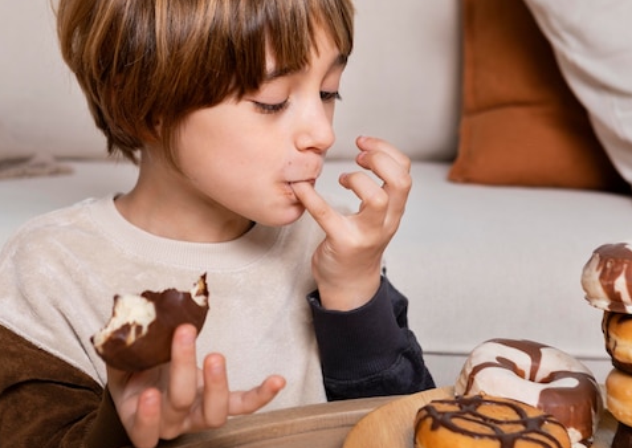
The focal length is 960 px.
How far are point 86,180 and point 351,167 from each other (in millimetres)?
509

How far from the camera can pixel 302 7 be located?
0.94m

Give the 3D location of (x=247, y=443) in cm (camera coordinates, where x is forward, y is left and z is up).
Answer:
(71, 5, -16)

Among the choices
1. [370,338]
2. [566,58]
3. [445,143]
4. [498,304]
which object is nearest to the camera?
[370,338]

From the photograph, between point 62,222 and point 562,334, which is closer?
point 62,222

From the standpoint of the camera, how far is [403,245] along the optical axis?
1.35 metres

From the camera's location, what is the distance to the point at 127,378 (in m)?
0.72

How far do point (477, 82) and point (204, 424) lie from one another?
1345 millimetres

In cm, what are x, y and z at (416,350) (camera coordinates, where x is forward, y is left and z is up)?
(107, -11, -14)

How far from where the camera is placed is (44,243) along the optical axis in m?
1.07

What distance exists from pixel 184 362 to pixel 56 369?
414mm

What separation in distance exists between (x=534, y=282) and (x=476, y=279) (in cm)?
8

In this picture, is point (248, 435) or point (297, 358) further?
point (297, 358)

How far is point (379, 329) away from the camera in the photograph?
100 cm

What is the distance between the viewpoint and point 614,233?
55.6 inches

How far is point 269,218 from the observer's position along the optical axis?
0.97 m

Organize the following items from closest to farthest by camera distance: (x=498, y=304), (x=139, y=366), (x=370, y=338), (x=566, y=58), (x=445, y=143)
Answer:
(x=139, y=366) → (x=370, y=338) → (x=498, y=304) → (x=566, y=58) → (x=445, y=143)

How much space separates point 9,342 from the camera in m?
1.00

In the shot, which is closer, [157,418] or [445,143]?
[157,418]

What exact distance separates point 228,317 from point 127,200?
185 mm

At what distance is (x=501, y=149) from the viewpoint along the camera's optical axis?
1.79m

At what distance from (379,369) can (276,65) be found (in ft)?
1.10

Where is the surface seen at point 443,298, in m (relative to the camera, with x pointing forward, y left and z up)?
(1.33, -0.18, -0.10)
